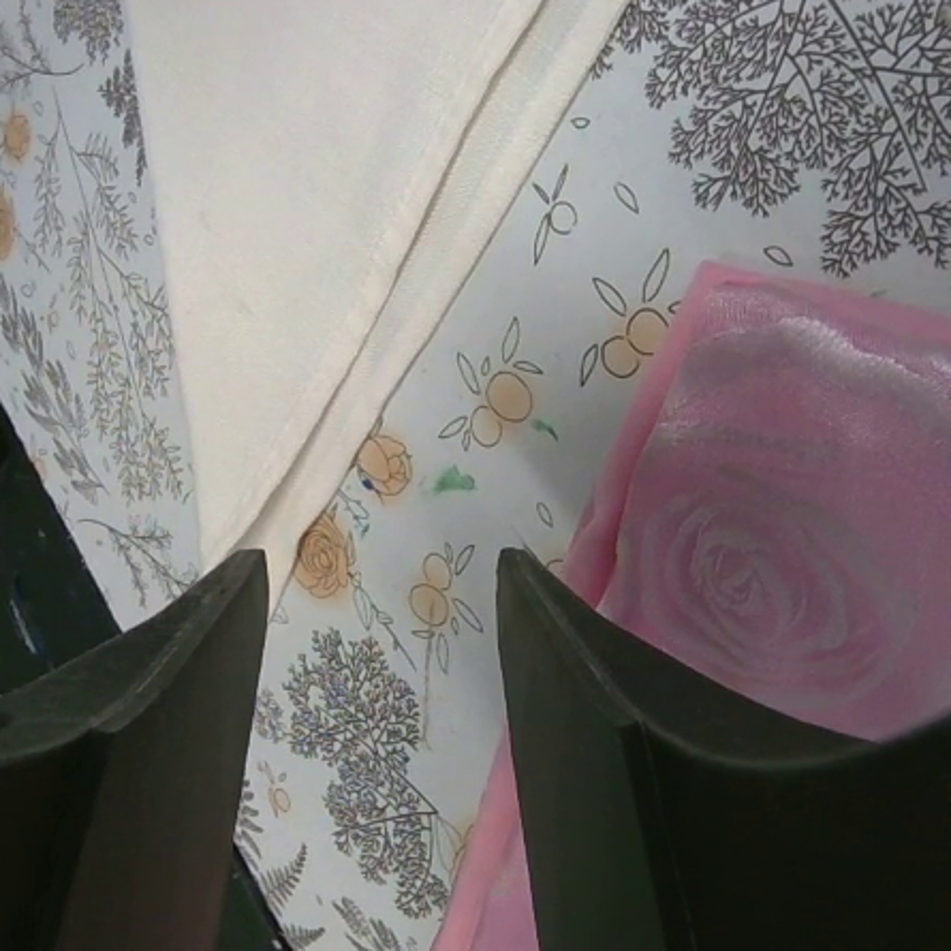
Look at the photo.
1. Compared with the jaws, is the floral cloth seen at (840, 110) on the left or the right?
Right.
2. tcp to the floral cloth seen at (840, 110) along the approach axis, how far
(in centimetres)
Roughly 5.8 centimetres.
